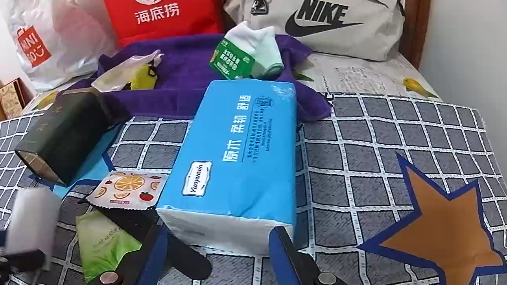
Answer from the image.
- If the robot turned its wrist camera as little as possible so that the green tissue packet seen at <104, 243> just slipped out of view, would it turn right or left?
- Right.
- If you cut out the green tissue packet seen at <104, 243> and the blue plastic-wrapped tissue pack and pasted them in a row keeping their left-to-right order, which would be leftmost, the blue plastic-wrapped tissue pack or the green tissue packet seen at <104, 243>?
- The green tissue packet.
